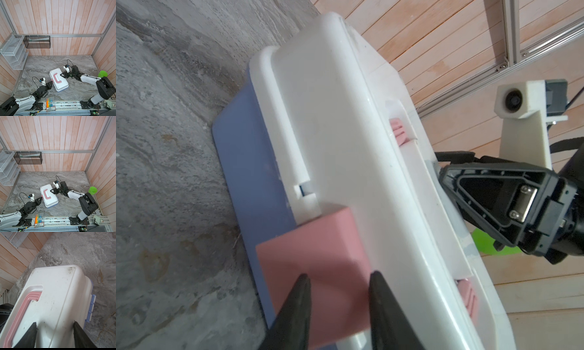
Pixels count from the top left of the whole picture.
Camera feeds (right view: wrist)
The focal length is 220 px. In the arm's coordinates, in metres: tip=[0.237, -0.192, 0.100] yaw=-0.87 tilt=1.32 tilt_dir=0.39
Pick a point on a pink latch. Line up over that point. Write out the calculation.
Pink latch: at (320, 255)
Going straight down, the gripper lands at: (327, 289)
Error right in the picture ≈ -0.005 m
Error up in the picture ≈ 0.012 m
Picture right, in the arm's axes = (cos(yaw), sin(yaw)) = (cos(-0.87), sin(-0.87)) = (0.645, -0.764)
Picture up, in the arm's axes = (-sin(yaw), cos(yaw)) = (0.764, 0.645)
Move = error right · picture right + error up · picture up = -0.005 · (0.645, -0.764) + 0.012 · (0.764, 0.645) = (0.006, 0.012) m
Goal = tip + move = (0.237, -0.192) + (0.006, 0.012) = (0.243, -0.180) m
Length of the move = √(0.006² + 0.012²) = 0.013 m
Already lined up (within 0.02 m)? 0.013 < 0.02, so yes
